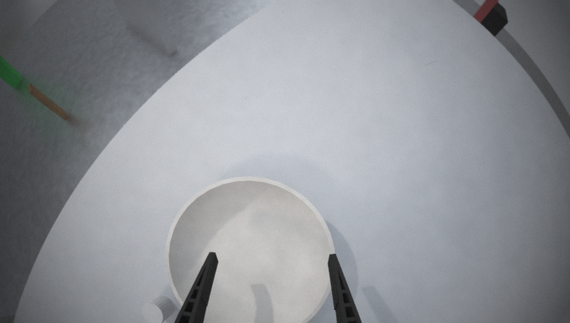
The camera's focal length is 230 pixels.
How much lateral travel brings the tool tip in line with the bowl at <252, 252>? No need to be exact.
left by 17 mm
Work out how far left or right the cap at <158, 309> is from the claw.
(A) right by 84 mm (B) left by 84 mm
(B)
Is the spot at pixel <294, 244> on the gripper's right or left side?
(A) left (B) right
(B)
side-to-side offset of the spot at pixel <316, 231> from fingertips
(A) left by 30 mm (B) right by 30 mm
(B)
